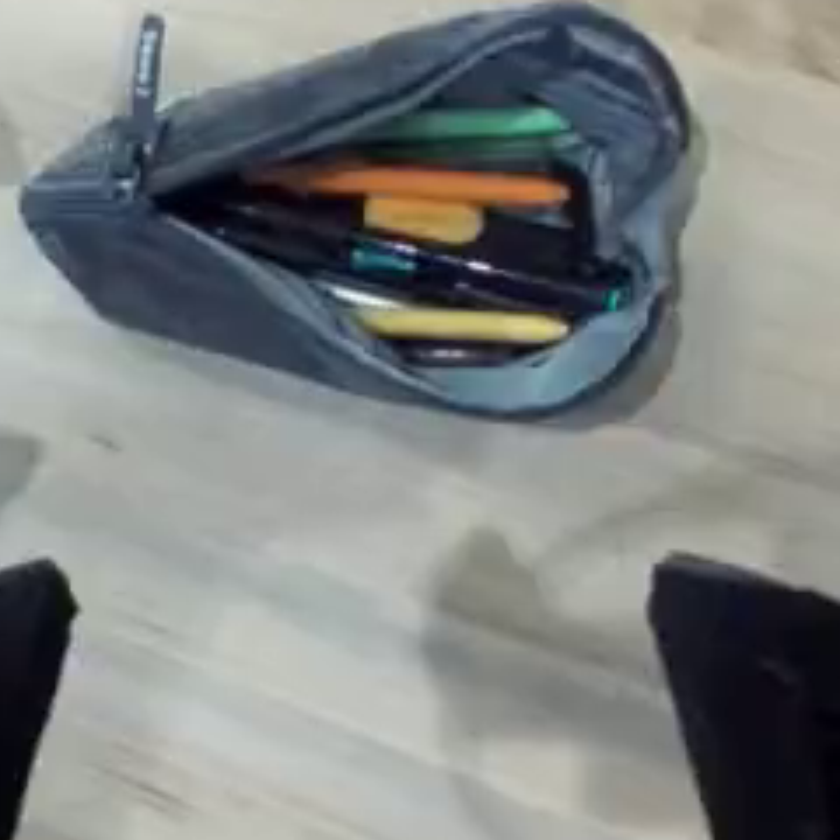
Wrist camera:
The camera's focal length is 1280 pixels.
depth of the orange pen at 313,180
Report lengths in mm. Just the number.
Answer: 443
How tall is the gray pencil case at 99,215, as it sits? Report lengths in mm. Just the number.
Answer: 93
